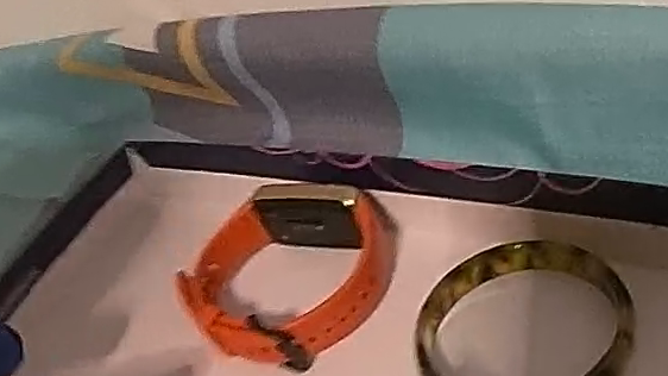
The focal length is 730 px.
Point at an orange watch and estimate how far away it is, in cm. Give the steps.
Location: (287, 214)
Endpoints: (216, 346), (372, 196)
Apparent size = sqrt((372 - 216)**2 + (346 - 196)**2) = 216 px
True size ~ 6.9 cm
Depth = focal length * true size / apparent size = 730 * 6.9 / 216 = 23.3 cm
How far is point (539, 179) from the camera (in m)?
0.209
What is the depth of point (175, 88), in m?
0.366
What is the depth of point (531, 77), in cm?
26.1
